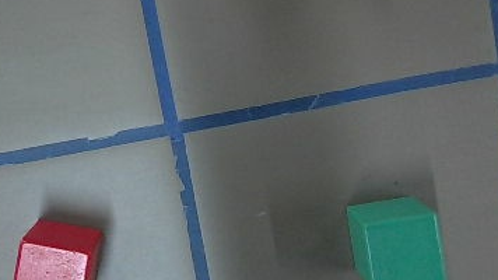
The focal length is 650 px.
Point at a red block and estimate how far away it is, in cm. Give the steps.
Pixel: (58, 262)
Endpoints: (18, 261), (95, 275)
Size in pixels = √((95 - 18)² + (275 - 261)²) = 78 px
Real size ≈ 5.1 cm
Distance from the camera = focal length × real size / size in pixels = 650 × 5.1 / 78 = 42.5 cm
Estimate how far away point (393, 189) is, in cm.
47.2
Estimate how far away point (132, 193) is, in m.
0.474
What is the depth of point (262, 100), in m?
0.467
